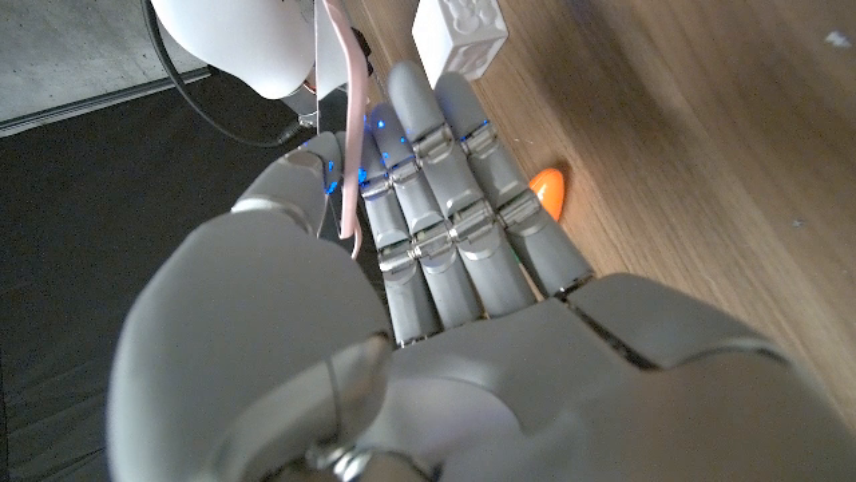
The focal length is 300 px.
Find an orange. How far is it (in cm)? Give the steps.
Pixel: (549, 192)
Opposite edges: (540, 171), (563, 206)
Span in the image = √((563 − 540)² + (206 − 171)²) = 42 px
Physical span ≈ 3.1 cm
Distance = focal length × physical span ÷ span in the image = 300 × 3.1 ÷ 42 = 22.1 cm
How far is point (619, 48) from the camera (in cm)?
17.1
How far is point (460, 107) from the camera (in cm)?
11.2
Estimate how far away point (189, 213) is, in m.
0.715
